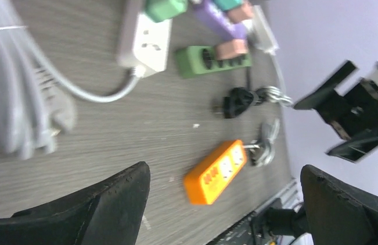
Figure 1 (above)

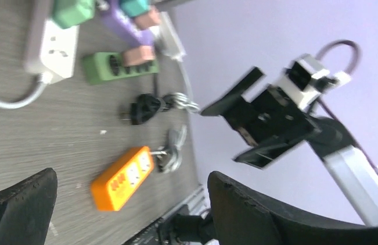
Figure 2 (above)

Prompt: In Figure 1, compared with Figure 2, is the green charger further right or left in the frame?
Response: right

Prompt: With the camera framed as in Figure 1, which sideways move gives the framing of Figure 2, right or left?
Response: right

